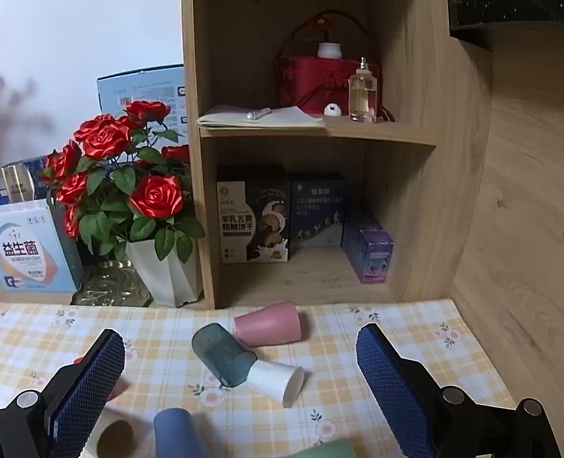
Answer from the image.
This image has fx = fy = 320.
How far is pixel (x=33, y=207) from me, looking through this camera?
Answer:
The distance from the camera to pixel (x=33, y=207) is 0.561 m.
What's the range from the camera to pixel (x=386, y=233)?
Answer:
The camera sees pixel (x=386, y=233) at a depth of 0.744 m.
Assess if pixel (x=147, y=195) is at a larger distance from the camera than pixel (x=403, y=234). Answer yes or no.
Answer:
no
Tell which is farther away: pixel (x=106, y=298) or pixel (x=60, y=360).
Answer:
Between pixel (x=106, y=298) and pixel (x=60, y=360), the greater distance from the camera belongs to pixel (x=106, y=298).
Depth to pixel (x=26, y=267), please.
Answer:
From the lens, pixel (x=26, y=267) is about 0.602 m away.
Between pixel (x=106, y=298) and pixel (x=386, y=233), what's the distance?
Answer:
The Euclidean distance from pixel (x=106, y=298) to pixel (x=386, y=233) measures 0.690 m.
